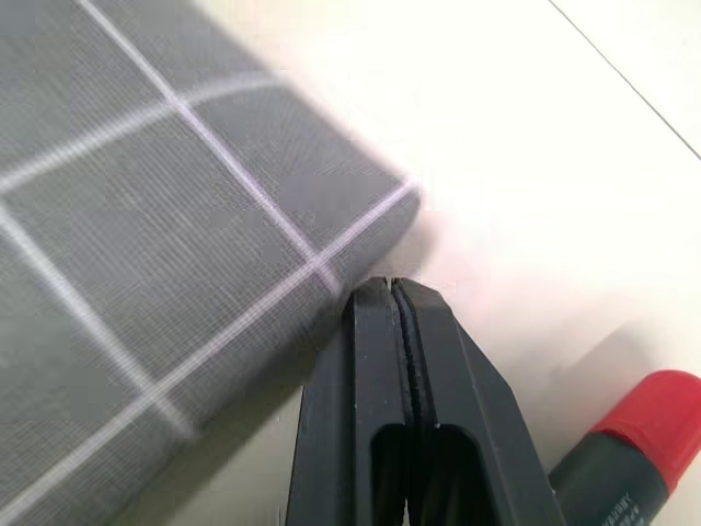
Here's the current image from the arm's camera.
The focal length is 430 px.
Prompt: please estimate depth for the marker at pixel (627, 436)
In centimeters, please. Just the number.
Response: 9.4

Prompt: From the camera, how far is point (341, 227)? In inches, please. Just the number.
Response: 3.2

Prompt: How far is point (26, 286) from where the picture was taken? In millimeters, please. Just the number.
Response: 65

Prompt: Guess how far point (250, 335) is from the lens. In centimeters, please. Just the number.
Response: 7.1

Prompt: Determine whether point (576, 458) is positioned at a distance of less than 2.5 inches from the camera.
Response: No

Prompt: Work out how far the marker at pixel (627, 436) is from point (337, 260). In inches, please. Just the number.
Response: 3.0

